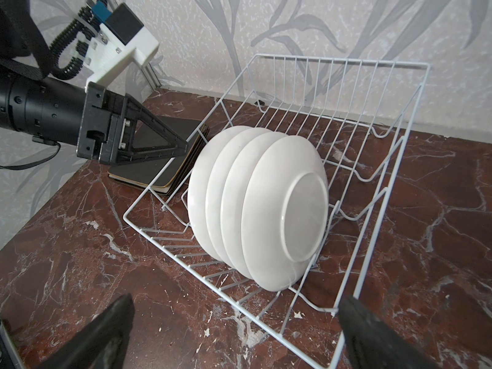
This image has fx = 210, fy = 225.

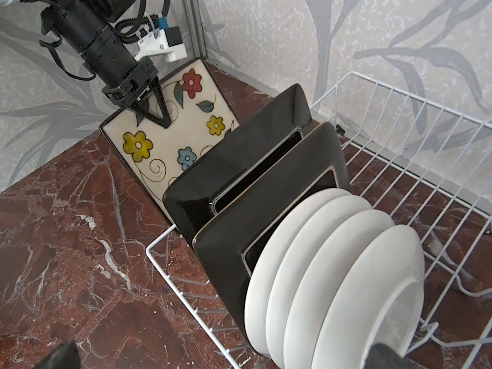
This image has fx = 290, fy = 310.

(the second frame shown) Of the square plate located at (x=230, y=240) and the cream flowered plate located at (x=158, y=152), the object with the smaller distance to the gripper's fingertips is the square plate.
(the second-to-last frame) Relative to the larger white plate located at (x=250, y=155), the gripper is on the left.
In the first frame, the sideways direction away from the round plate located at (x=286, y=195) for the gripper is left.
